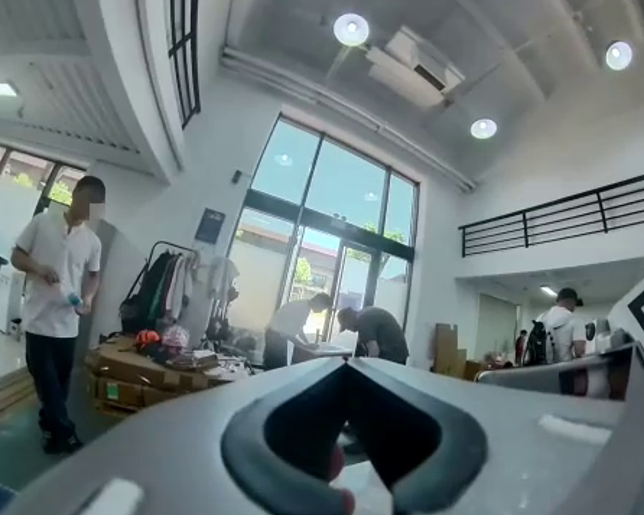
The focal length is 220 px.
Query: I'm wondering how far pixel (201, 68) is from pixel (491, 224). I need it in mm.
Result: About 5877 mm, straight-line.
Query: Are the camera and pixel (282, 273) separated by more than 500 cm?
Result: No
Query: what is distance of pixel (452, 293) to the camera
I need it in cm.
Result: Somewhere near 420.2 cm.
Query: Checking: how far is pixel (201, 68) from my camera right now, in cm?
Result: Somewhere near 232.5 cm.
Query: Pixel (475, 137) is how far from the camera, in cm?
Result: 408.5 cm, roughly.
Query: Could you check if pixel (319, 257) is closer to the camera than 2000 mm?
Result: No
